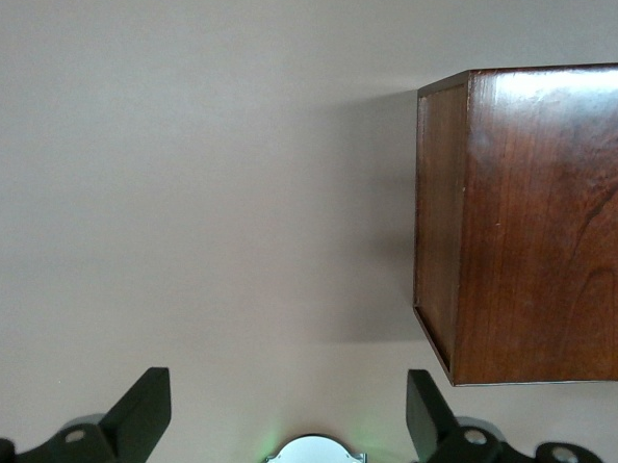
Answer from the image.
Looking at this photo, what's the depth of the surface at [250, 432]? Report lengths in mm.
Approximately 737 millimeters
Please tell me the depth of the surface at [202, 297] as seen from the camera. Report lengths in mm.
Approximately 675 millimeters
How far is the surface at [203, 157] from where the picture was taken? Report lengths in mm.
Approximately 620 millimeters
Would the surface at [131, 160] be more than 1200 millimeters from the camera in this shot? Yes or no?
No
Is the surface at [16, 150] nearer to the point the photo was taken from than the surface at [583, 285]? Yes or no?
No
